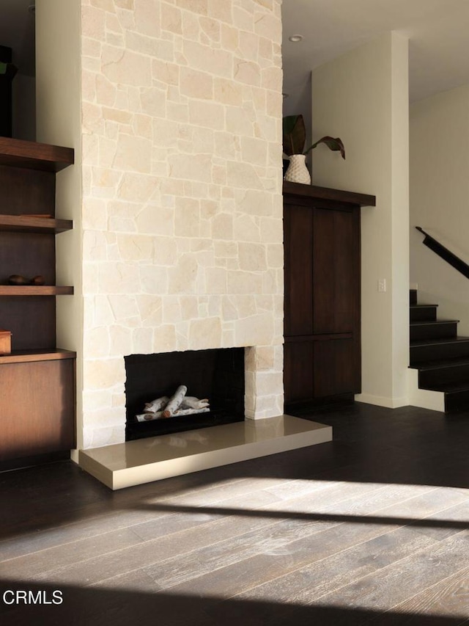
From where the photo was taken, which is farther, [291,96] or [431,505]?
[291,96]

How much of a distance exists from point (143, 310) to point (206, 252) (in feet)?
2.06

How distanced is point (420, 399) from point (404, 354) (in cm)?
44

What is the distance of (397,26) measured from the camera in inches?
189

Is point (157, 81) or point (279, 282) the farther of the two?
point (279, 282)

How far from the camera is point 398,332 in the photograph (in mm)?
4992

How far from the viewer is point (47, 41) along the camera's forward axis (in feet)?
12.3

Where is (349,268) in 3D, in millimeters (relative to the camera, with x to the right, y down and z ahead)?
(1131, -431, 5219)

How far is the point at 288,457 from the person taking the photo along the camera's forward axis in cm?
346

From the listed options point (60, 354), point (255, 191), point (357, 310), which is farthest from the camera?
point (357, 310)

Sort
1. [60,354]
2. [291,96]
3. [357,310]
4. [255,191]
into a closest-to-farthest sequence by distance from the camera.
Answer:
[60,354]
[255,191]
[357,310]
[291,96]

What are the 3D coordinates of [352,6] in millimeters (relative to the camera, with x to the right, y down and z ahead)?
(992, -2561, 4465)

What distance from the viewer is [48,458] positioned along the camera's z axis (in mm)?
3342

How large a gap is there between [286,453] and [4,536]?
1.82 meters

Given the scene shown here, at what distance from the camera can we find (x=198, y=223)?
3742 millimetres

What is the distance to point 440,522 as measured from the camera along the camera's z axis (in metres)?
2.46

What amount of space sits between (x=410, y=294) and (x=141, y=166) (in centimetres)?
424

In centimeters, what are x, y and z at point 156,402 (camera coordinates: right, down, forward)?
(-58, 66, 394)

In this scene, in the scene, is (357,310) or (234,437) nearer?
(234,437)

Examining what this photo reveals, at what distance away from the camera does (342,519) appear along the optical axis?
8.16 ft

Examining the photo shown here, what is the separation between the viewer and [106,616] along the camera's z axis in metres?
1.73

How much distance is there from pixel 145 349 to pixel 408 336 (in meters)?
2.74

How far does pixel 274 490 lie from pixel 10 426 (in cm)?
157
